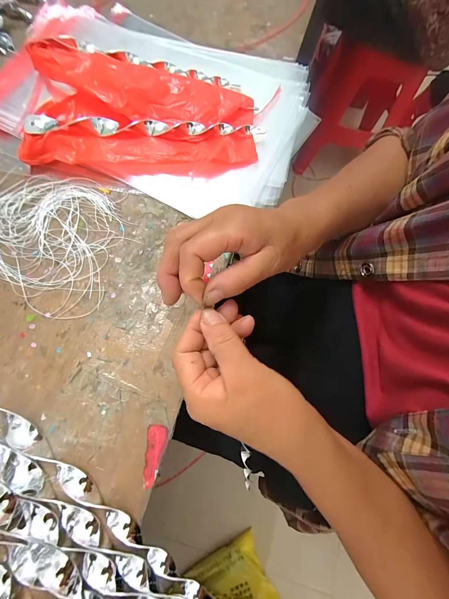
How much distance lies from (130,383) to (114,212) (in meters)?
0.197

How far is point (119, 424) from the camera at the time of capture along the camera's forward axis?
239 millimetres

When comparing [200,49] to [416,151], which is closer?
[416,151]

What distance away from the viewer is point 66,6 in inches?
15.51

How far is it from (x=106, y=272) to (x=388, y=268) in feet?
0.922

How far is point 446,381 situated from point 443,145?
7.08 inches

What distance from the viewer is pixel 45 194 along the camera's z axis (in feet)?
1.025

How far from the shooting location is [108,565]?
0.198m

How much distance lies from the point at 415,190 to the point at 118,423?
1.074 feet

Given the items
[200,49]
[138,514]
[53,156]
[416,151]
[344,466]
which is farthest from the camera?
[200,49]

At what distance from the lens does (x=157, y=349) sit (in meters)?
0.261

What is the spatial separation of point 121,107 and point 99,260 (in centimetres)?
20.1

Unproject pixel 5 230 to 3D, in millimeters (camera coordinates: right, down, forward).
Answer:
(-249, -78, 295)

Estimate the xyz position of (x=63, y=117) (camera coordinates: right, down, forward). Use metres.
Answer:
(-0.214, -0.241, 0.345)

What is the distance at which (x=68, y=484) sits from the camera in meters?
0.209

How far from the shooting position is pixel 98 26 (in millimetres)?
411

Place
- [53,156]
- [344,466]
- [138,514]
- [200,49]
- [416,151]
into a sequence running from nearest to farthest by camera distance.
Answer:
[344,466] < [138,514] < [416,151] < [53,156] < [200,49]

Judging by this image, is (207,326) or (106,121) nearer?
(207,326)

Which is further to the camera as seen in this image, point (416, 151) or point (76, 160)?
point (76, 160)

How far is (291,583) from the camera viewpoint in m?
0.770

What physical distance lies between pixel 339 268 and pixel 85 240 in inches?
11.23

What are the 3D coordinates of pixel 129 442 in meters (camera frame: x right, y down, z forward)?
(-0.085, 0.128, 0.234)

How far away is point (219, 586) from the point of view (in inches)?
28.94
